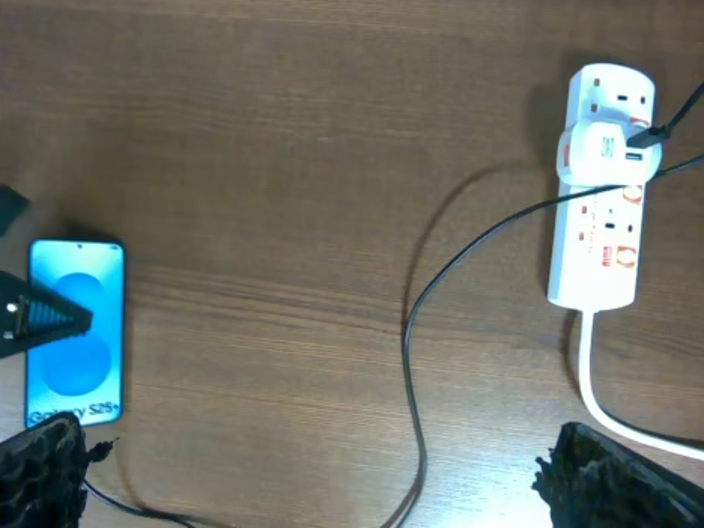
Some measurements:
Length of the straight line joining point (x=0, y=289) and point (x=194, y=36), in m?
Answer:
0.275 m
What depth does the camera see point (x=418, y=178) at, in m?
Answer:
0.441 m
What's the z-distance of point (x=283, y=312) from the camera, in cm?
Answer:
43.3 cm
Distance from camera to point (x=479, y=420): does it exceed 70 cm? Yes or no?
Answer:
no
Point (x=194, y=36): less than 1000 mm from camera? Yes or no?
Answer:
yes
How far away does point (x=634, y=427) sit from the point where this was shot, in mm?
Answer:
436 mm
